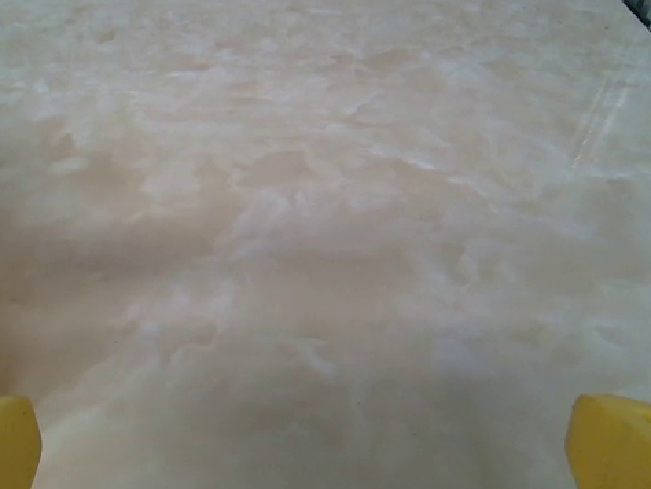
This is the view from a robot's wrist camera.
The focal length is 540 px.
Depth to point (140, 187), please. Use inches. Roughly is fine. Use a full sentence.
The camera is separated from point (140, 187) by 10 in.
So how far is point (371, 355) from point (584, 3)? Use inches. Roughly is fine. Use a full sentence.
From point (371, 355) to point (584, 3) it is 14 in.
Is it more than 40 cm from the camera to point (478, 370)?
No
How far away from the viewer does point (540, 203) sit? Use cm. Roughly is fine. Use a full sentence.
Relative to the camera, point (540, 203) sits at a depth of 26 cm.
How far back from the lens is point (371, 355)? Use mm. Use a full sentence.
From where the picture was taken, point (371, 355) is about 202 mm away.
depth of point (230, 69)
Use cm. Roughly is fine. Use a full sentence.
Point (230, 69) has a depth from the camera of 32 cm.
